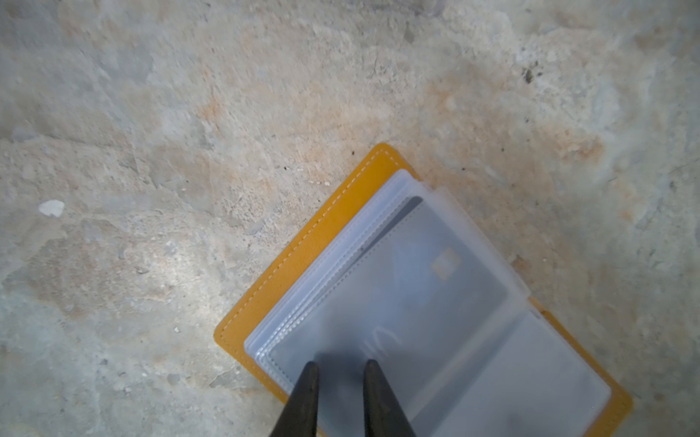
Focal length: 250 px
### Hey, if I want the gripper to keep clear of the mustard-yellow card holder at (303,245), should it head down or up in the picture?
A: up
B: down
B

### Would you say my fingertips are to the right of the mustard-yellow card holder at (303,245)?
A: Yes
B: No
A

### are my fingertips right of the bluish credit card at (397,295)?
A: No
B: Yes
A

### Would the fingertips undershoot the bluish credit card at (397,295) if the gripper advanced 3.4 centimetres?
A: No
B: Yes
A

